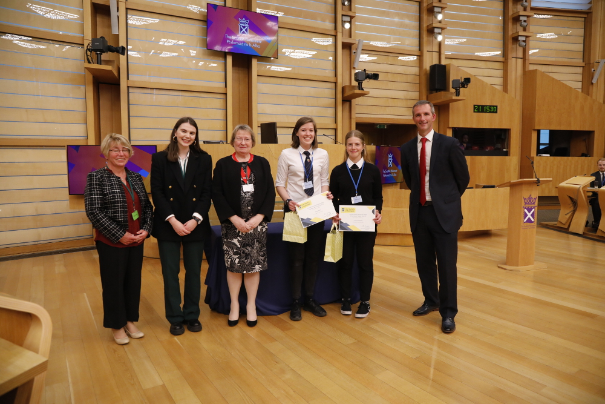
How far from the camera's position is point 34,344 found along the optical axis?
1.20 meters

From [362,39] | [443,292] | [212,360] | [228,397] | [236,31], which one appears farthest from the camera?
[362,39]

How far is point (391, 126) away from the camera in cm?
965

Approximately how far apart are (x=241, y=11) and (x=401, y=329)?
233 inches

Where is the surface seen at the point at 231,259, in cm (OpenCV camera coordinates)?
(-50, 41, 281)

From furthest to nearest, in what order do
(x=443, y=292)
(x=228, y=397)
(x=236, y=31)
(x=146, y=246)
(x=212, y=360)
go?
(x=236, y=31), (x=146, y=246), (x=443, y=292), (x=212, y=360), (x=228, y=397)

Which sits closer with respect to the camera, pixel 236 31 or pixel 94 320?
pixel 94 320

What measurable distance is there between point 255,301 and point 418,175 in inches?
61.5

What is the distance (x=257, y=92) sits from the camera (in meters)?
7.03

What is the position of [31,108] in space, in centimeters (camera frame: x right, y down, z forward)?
(-376, -130, 548)

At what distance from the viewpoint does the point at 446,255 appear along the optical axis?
2.87m

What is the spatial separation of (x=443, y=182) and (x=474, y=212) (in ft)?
12.1

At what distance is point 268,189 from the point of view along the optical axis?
288cm

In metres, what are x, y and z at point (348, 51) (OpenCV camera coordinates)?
(0.95, -3.09, 8.16)

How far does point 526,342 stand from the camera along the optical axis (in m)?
2.64

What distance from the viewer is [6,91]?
209 inches

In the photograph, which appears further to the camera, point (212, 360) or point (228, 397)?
point (212, 360)

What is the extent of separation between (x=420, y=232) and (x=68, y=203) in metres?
5.18

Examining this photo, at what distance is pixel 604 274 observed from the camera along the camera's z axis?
433 cm

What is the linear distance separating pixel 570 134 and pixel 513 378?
1036 centimetres

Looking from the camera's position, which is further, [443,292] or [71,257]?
[71,257]

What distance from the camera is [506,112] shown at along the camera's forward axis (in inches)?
368

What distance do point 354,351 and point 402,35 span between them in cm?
790
